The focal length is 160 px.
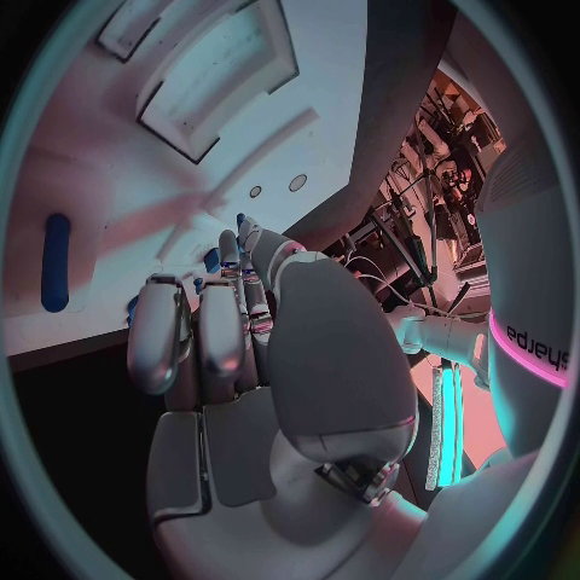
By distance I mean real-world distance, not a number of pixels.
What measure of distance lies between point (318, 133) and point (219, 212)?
0.106m

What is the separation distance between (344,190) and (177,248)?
27.0cm

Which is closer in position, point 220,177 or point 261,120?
point 261,120

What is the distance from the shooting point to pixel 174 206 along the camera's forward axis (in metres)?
0.101

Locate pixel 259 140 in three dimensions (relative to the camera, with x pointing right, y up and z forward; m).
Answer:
(-0.019, 0.085, 0.097)

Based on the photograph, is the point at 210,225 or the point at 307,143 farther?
the point at 210,225

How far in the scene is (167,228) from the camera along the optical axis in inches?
4.49

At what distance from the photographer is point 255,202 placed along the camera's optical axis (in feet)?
0.499

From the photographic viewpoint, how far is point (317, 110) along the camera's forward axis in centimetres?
9.5

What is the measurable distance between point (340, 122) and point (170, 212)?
0.160 meters

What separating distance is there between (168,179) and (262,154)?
2.73 inches

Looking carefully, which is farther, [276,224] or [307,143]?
[276,224]

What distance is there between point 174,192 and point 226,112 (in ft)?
0.200

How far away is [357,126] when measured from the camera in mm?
127

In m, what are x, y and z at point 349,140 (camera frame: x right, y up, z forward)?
(0.072, 0.133, 0.144)

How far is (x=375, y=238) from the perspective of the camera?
1465 mm

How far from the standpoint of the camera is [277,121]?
9.0 cm

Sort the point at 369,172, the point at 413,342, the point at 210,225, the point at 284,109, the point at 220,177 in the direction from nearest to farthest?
the point at 284,109 → the point at 220,177 → the point at 210,225 → the point at 369,172 → the point at 413,342

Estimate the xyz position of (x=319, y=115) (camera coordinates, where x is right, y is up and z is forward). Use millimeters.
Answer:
(27, 112, 100)

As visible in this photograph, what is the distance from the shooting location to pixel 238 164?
0.107 m

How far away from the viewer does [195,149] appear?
0.062m

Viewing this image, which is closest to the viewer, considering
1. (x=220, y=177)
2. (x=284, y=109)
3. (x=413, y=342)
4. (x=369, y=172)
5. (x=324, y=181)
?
(x=284, y=109)

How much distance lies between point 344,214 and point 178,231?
1.260 ft
